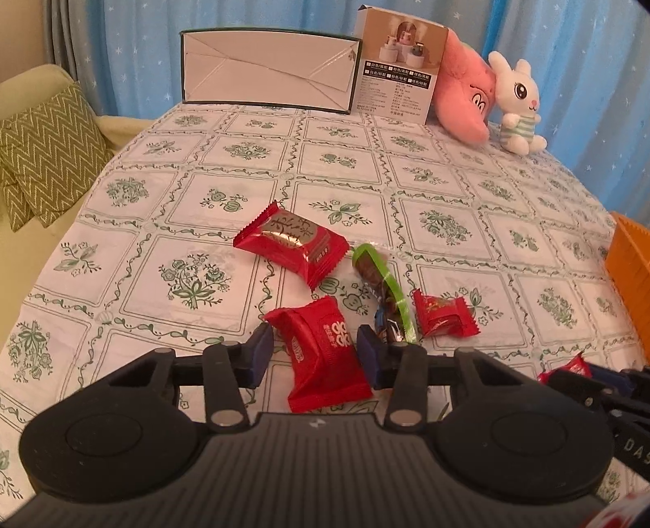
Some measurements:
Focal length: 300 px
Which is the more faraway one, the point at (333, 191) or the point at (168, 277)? the point at (333, 191)
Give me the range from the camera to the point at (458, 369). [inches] 3.3 inches
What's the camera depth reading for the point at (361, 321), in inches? 7.4 inches
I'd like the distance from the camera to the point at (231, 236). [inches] 8.7 inches
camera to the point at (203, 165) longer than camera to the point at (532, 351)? yes
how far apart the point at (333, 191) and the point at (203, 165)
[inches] 5.2 inches
